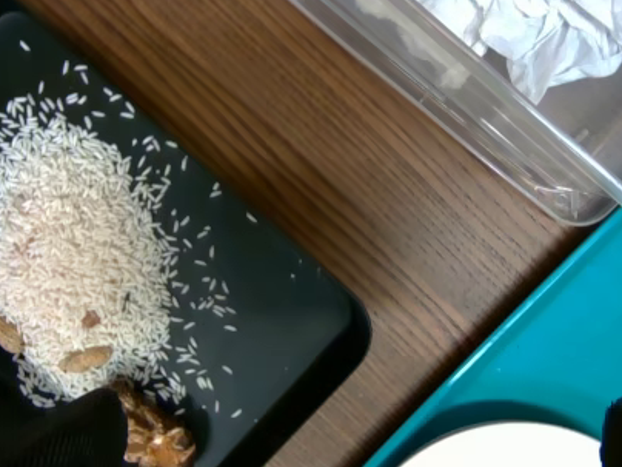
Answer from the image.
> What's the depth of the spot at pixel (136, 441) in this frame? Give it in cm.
approximately 28.1 cm
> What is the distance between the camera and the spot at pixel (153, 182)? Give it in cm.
approximately 28.4 cm
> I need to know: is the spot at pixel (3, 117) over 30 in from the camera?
no
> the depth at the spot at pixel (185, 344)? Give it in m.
approximately 0.291 m
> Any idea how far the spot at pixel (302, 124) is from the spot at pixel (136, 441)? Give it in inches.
approximately 7.7 in
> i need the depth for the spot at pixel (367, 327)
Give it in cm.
approximately 28.3 cm
